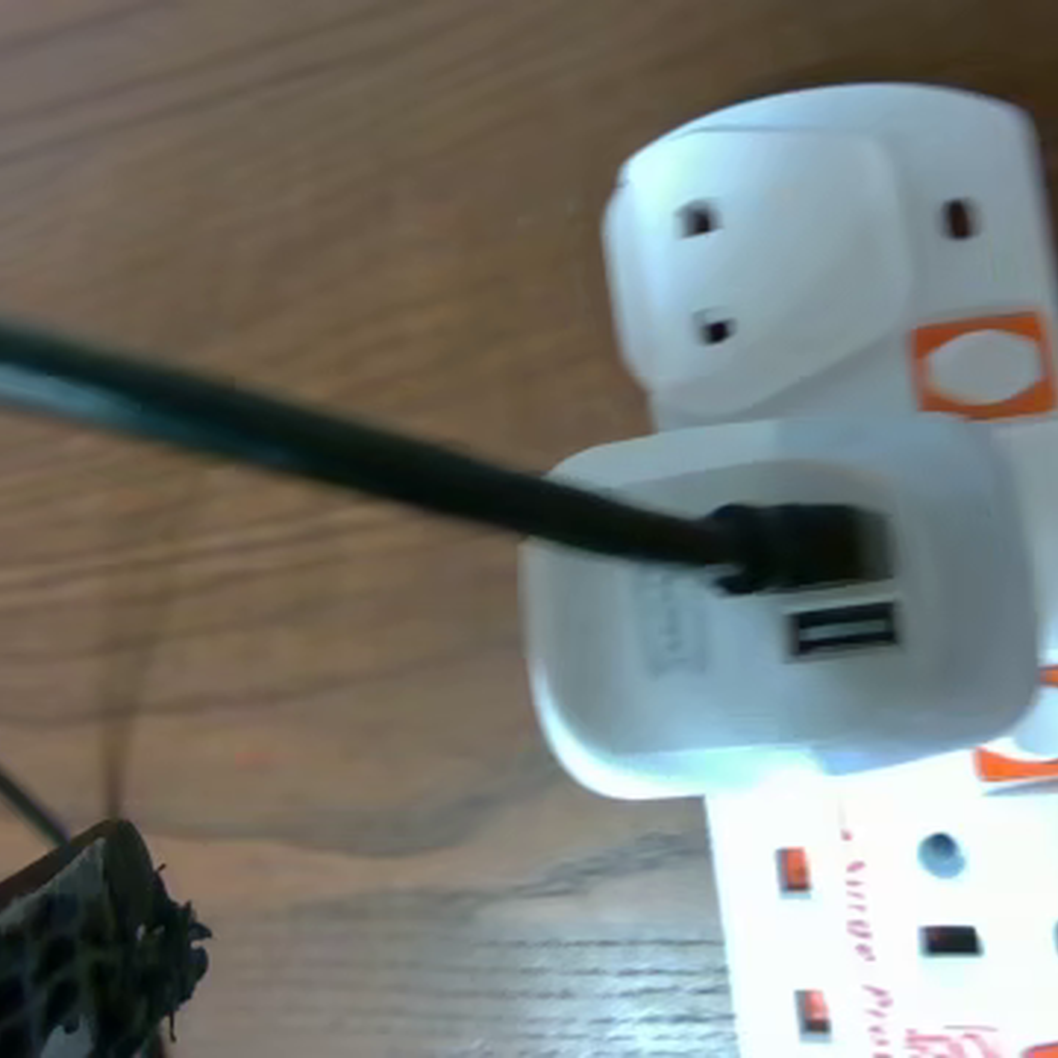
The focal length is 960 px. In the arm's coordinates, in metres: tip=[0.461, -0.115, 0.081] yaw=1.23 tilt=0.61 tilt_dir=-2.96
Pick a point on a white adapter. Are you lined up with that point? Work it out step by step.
White adapter: at (706, 689)
Going straight down, the gripper lands at: (687, 807)
Offset right in the picture ~ 0.003 m
Offset up in the picture ~ 0.016 m
Picture right, in the arm's axes = (cos(yaw), sin(yaw)) = (cos(1.23), sin(1.23)) = (0.334, 0.942)
Picture up, in the arm's axes = (-sin(yaw), cos(yaw)) = (-0.942, 0.334)
Move = offset right * picture right + offset up * picture up = 0.003 * (0.334, 0.942) + 0.016 * (-0.942, 0.334) = (-0.014, 0.008) m
Target = tip + move = (0.461, -0.115) + (-0.014, 0.008) = (0.447, -0.107) m
Length of the move = sqrt((-0.014)**2 + 0.008**2) = 0.016 m
Lined up (within 0.02 m)? 0.016 < 0.02, so yes
